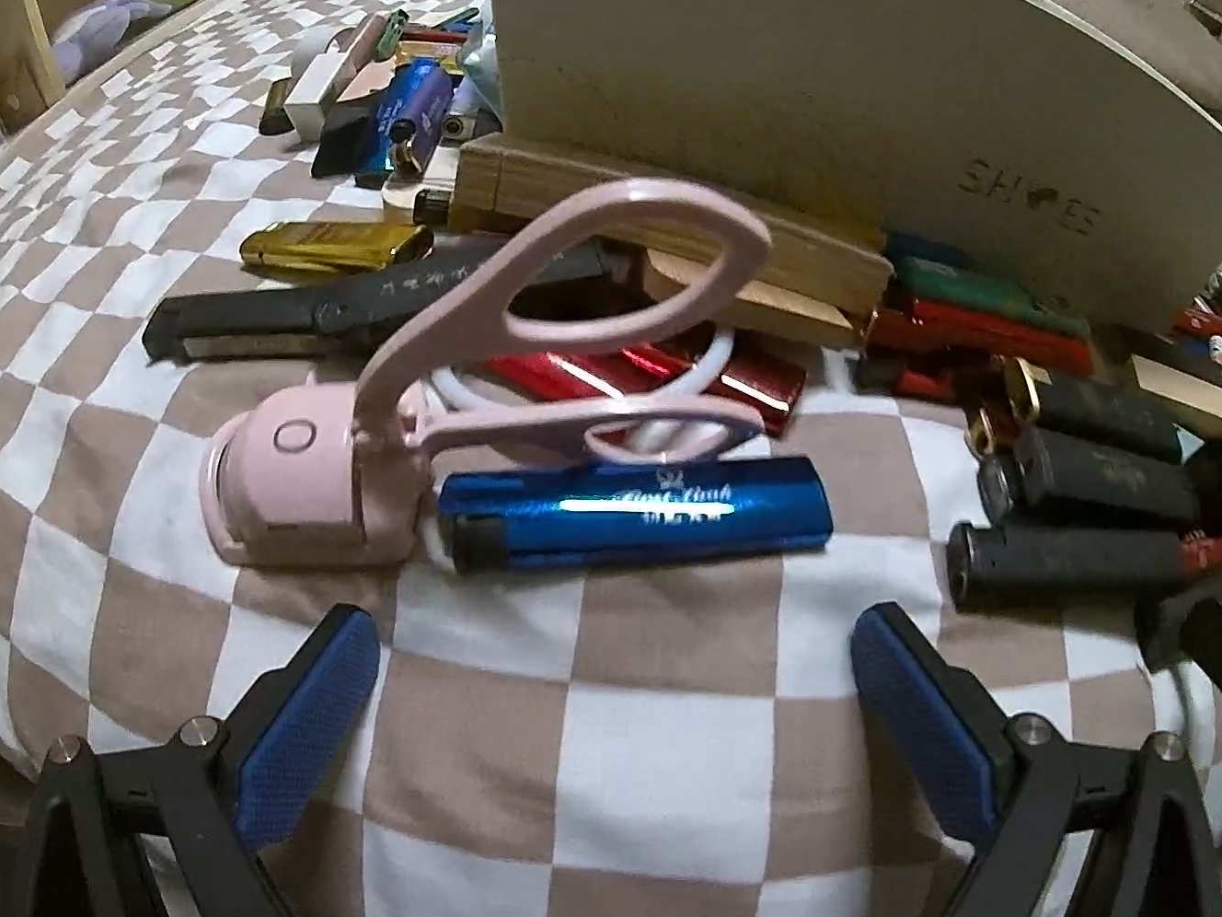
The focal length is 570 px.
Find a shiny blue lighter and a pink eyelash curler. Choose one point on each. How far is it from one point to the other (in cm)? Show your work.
Shiny blue lighter: at (767, 504), depth: about 11.2 cm
Pink eyelash curler: at (318, 479), depth: about 9.8 cm
Gap in the image plane: about 8.8 cm
Depth gap = 11.2 - 9.8 = 1.4 cm
Distance = sqrt(gap in the image plane^2 + depth gap^2) = sqrt(8.8^2 + 1.4^2) = 8.9 cm
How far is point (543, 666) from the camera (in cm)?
10.0
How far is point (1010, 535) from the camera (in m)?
0.104
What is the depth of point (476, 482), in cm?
11.3
